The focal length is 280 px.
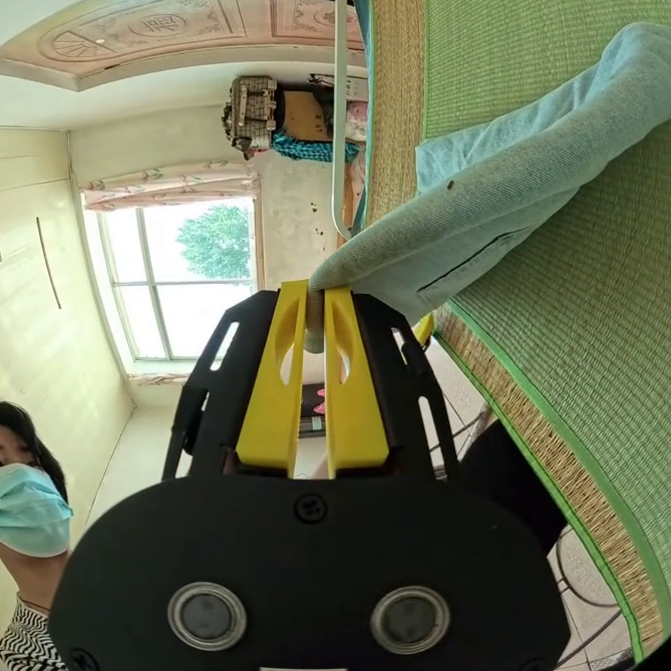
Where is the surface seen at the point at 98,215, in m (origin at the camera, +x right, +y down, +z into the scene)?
(-2.767, -1.311, 2.334)

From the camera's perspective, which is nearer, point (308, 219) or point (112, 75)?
point (112, 75)

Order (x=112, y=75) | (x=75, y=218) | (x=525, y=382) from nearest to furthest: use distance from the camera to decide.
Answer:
(x=525, y=382), (x=112, y=75), (x=75, y=218)

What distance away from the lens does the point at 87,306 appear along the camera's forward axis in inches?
101.53

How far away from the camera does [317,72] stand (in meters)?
1.350

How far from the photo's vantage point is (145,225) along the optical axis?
2.539m

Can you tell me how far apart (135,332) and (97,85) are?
3.158 meters

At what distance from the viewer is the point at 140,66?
93.4cm

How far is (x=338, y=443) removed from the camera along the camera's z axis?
6.7 centimetres

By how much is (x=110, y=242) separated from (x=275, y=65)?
280.0 cm

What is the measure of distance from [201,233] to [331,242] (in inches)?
57.08

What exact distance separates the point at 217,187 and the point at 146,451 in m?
3.587

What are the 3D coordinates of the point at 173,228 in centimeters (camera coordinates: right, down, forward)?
(-180.0, -114.6, 262.0)

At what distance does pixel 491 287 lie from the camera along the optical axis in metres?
0.288

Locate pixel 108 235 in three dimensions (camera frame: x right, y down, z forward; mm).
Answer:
(-2709, -1110, 2518)

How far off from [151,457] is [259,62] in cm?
448.6

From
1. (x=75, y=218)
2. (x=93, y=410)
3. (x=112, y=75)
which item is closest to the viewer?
(x=112, y=75)

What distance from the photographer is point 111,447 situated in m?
3.095

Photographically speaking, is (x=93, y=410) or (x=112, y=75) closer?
(x=112, y=75)

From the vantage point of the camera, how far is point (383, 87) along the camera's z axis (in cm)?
50.2

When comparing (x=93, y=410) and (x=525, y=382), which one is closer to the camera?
(x=525, y=382)

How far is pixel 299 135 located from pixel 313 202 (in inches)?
36.01

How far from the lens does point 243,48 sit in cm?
104.8
